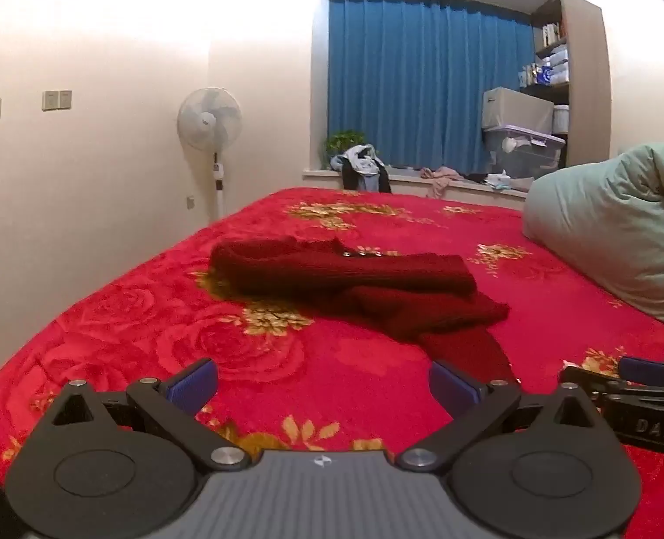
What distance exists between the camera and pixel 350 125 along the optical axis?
2.615m

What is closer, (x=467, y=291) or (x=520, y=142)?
(x=467, y=291)

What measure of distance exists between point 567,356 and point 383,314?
317 mm

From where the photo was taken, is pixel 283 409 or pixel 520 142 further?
pixel 520 142

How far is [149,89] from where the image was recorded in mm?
1461

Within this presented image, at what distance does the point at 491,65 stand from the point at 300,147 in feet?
6.020

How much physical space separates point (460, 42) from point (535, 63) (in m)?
0.689

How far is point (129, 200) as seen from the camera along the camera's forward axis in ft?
4.972

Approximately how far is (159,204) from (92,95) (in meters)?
0.837

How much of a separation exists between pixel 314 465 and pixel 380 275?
45.9 cm

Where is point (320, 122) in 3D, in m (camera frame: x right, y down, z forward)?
(-0.083, -1.150, 2.379)

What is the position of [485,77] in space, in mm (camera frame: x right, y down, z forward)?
(1303, -1649, 2207)

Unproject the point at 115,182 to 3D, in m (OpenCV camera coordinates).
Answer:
(-1.120, -0.468, 1.385)

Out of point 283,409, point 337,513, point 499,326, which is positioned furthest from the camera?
point 499,326

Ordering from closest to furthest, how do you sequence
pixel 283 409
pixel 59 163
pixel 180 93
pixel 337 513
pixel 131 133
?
1. pixel 337 513
2. pixel 283 409
3. pixel 59 163
4. pixel 131 133
5. pixel 180 93

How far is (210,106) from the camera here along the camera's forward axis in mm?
1777

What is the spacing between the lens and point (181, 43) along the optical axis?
5.203 ft

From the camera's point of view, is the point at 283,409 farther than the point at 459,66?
No

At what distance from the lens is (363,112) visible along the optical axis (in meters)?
2.557

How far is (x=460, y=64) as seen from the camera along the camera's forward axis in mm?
2216

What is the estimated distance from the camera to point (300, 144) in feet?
6.951

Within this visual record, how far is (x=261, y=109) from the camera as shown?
203.9cm

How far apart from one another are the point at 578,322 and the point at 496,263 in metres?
0.311
